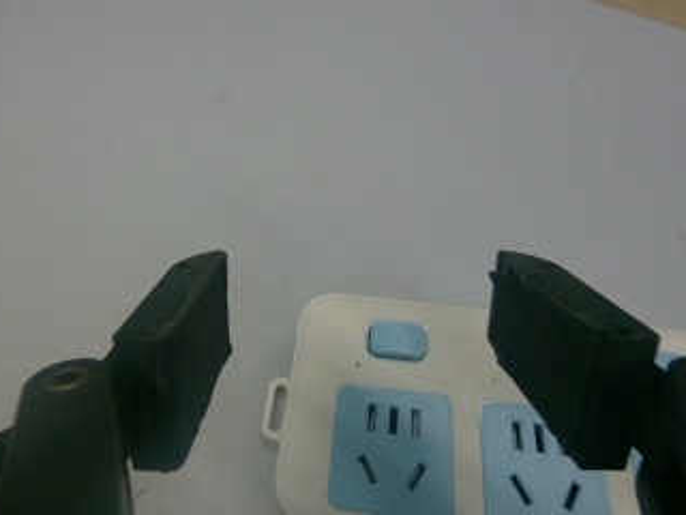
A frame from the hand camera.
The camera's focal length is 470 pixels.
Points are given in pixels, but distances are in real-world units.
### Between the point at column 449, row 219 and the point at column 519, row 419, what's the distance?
4.0 inches

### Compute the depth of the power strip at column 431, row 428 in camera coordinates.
5.4 inches

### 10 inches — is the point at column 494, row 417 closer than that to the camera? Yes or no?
Yes

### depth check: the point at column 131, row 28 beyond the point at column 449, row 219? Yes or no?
Yes

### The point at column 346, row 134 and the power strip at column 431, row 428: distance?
6.4 inches

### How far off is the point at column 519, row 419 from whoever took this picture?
5.5 inches

